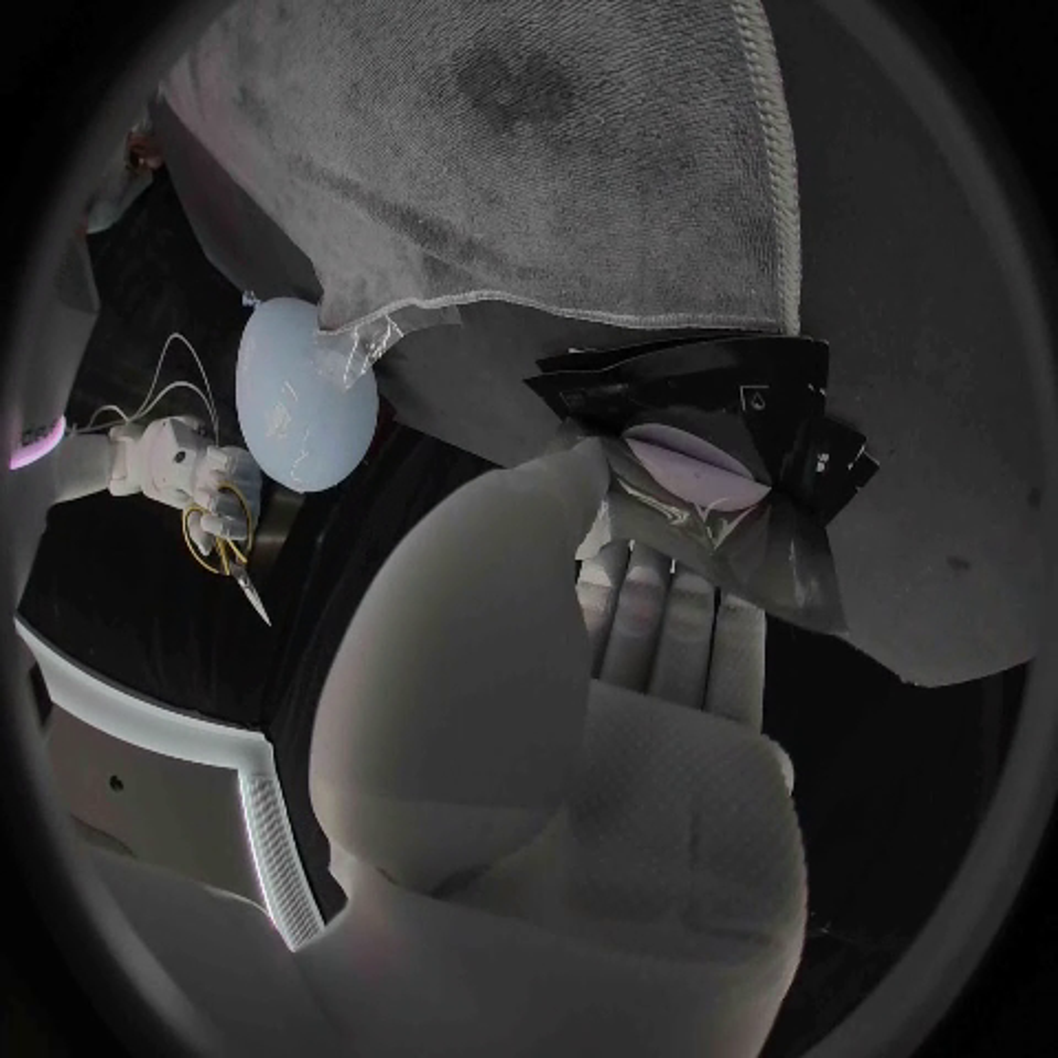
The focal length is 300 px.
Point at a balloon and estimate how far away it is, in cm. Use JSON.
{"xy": [303, 397], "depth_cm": 25.1}
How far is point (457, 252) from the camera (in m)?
0.12
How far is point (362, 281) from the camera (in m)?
0.18
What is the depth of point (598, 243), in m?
0.09
